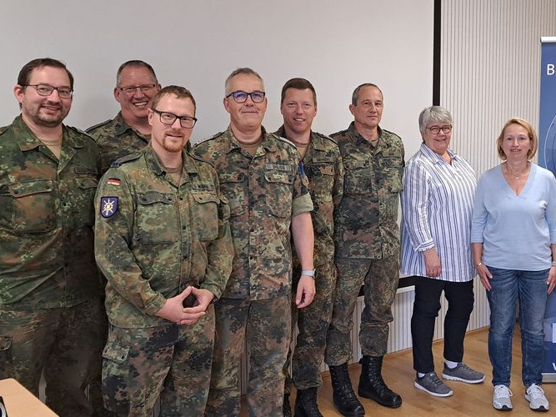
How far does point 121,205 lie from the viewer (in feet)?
7.10

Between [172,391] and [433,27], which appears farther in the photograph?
[433,27]

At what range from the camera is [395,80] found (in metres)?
4.12

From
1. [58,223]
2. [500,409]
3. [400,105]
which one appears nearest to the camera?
[58,223]

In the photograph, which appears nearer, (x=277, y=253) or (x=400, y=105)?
(x=277, y=253)

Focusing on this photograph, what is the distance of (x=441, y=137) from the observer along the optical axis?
335cm

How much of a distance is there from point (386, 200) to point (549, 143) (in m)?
1.20

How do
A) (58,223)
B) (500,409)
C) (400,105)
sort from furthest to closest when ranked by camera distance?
(400,105) → (500,409) → (58,223)

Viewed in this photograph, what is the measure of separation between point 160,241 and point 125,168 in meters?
0.30

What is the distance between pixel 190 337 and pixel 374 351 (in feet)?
4.95

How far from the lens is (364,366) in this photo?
351 centimetres

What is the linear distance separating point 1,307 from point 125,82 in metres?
1.12

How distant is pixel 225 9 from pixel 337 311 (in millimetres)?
1826

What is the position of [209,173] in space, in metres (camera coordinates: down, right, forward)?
(-0.15, -0.28, 2.44)

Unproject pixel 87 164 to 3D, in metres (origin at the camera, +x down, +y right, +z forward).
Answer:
(-0.18, -0.80, 2.50)

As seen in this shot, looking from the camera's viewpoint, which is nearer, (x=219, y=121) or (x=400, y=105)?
(x=219, y=121)

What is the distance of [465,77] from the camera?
4.52 meters

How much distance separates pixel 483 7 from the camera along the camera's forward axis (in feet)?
15.0

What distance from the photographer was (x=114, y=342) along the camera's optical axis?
2.21 meters

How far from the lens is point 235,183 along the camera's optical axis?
8.52ft

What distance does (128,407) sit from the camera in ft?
7.30

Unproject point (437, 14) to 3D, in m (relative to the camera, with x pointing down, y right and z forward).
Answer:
(-1.45, 1.19, 4.27)

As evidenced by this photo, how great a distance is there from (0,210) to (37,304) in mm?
389
